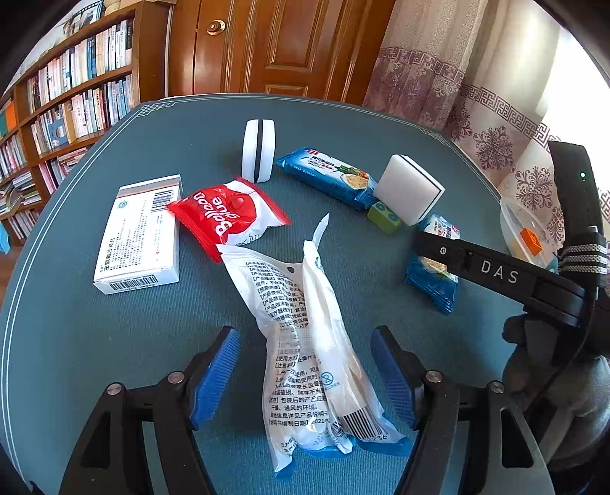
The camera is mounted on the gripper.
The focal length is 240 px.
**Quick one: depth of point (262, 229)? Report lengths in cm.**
16.6 cm

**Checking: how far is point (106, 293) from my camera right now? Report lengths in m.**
0.120 m

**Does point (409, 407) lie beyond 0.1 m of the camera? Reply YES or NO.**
NO

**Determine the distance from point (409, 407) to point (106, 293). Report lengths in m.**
0.187 m

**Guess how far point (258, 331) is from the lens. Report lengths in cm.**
13.6 cm

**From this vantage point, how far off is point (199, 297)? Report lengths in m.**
0.140 m

